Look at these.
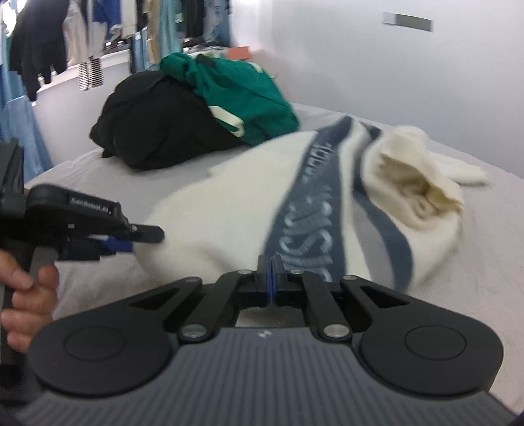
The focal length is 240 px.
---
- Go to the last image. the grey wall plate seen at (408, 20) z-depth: 109 centimetres
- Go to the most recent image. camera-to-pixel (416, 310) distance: 6 centimetres
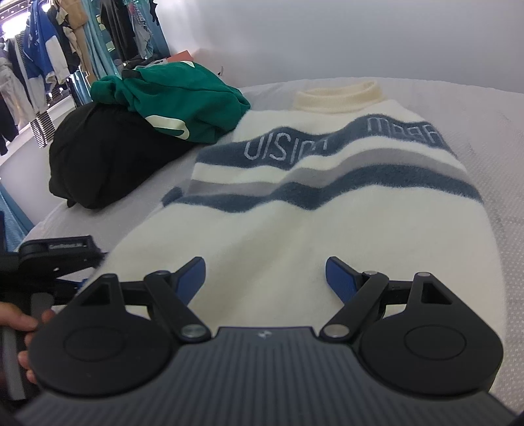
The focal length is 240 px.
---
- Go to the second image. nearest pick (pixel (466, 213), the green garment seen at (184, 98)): pixel (466, 213)
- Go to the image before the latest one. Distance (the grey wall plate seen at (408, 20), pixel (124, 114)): 175 centimetres
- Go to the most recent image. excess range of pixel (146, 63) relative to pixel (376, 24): 38 centimetres
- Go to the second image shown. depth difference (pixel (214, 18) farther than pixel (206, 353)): 147 centimetres
